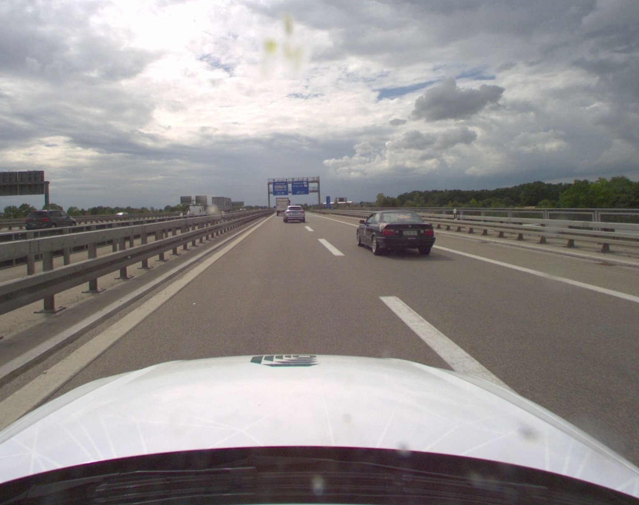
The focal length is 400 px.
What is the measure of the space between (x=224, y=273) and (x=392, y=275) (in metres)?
3.67

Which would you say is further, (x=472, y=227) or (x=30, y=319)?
(x=472, y=227)

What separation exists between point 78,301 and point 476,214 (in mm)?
19583

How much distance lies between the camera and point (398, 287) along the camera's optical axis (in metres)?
7.54

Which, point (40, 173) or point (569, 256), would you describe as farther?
point (40, 173)

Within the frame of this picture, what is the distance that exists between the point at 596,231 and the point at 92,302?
495 inches

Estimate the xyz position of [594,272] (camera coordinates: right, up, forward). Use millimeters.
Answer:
(5678, -362, 9207)

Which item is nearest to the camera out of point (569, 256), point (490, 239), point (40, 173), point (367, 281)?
point (367, 281)

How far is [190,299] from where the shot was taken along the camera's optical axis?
6.58m

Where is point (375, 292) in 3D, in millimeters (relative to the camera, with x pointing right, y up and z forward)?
(911, -650, 7102)

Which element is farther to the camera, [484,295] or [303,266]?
[303,266]

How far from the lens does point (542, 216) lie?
53.8ft

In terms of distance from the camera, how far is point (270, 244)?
15622 mm

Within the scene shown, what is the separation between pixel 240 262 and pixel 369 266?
336cm

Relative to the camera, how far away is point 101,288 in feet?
22.3

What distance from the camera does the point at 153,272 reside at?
8.59 metres

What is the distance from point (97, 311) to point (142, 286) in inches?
74.2

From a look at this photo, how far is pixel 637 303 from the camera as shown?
6.56 meters

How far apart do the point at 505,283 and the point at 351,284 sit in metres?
2.80

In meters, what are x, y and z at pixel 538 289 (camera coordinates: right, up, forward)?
(3.70, -0.58, 7.47)

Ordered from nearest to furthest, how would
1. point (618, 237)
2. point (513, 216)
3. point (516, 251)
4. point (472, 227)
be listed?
point (618, 237), point (516, 251), point (513, 216), point (472, 227)

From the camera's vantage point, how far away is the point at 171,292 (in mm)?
7038

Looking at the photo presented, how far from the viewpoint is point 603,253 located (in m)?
11.5
